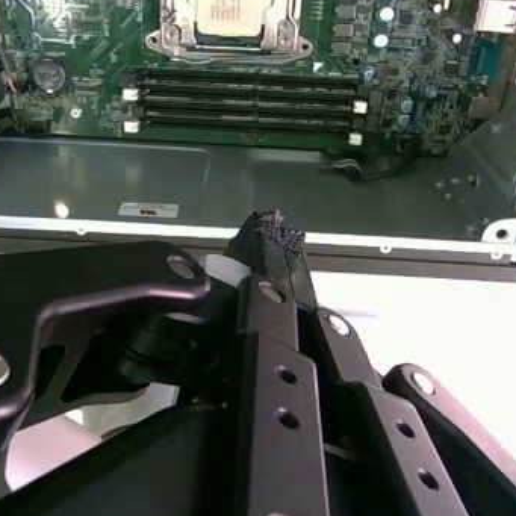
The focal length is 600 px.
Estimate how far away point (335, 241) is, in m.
0.269
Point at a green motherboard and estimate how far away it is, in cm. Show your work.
Location: (335, 40)
Edges: (5, 41), (515, 41)
Size in the image = 515 - 5 = 510 px
Actual size ~ 30.8 cm
Distance from the camera = focal length * actual size / size in the image = 600 * 30.8 / 510 = 36.2 cm
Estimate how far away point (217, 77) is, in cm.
37.7
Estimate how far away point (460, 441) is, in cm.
10.8
